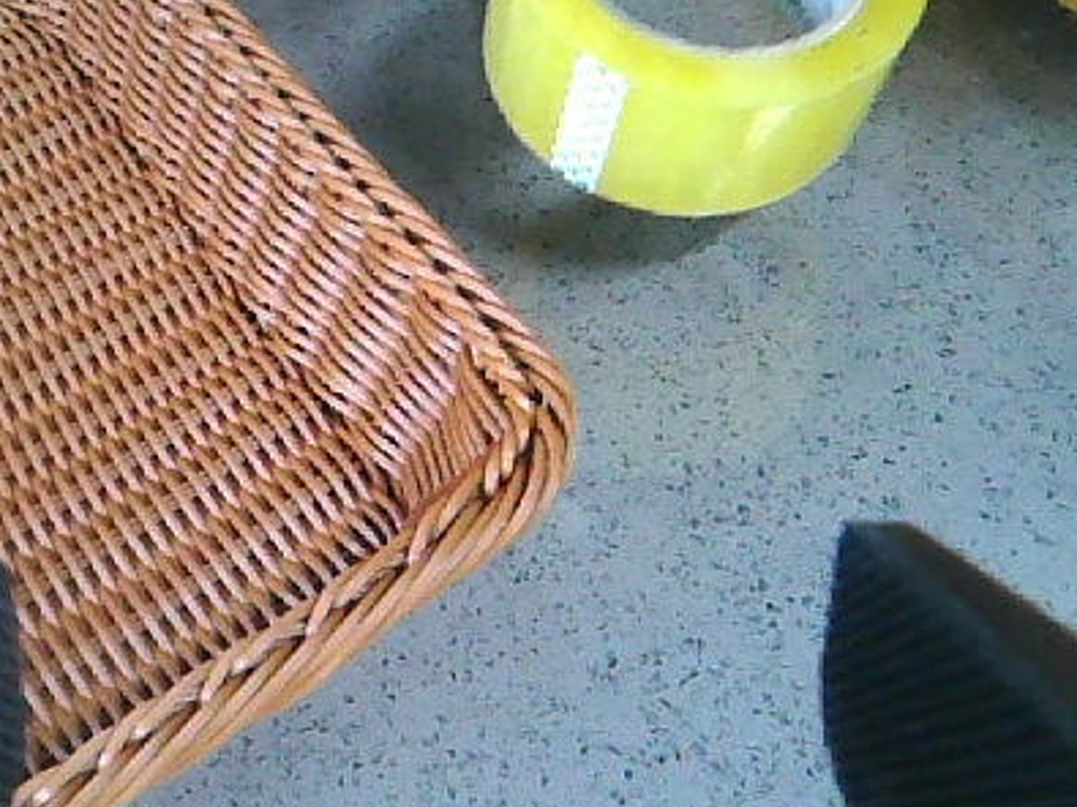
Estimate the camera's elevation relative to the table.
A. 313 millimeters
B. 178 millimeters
A

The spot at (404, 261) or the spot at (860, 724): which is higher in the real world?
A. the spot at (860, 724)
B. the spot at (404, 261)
A

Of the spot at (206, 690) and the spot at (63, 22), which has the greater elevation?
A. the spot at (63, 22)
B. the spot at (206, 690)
B

